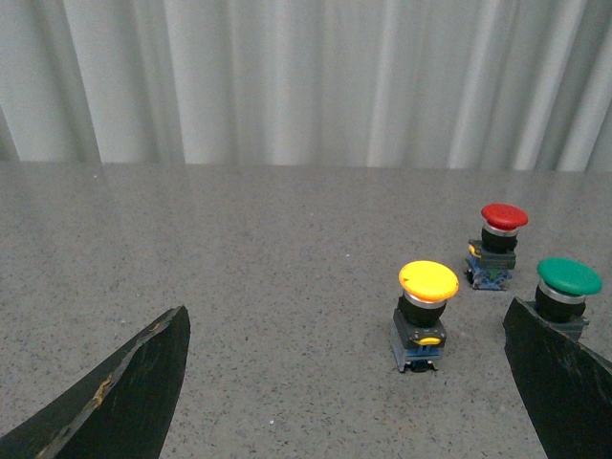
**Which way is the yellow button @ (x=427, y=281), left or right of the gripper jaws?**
Right.

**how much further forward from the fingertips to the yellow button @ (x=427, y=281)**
0.127 m.

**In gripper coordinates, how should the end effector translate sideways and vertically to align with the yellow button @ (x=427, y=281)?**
0.073 m right, 0.085 m down.

